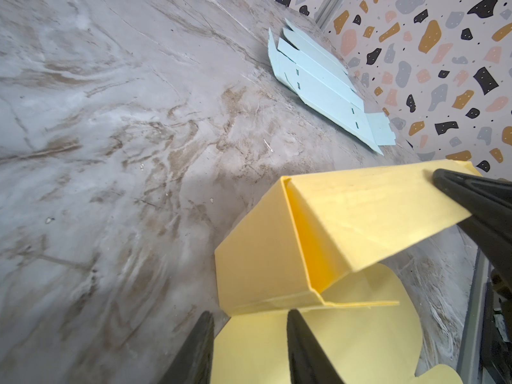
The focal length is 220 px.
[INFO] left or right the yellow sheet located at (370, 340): Right
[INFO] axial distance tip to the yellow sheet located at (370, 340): 6.2 centimeters
